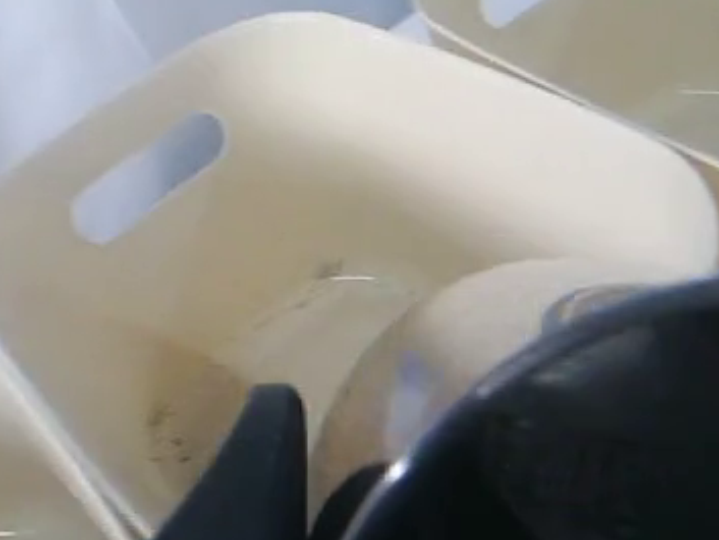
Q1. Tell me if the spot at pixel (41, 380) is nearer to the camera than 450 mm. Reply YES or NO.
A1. YES

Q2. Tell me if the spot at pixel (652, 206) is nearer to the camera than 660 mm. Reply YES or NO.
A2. YES

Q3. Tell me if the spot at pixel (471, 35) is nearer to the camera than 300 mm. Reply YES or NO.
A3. NO

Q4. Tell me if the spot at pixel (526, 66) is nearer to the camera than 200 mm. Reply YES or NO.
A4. NO

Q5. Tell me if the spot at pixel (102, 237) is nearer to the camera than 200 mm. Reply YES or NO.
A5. NO

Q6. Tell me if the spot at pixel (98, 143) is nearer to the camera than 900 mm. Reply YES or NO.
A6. YES

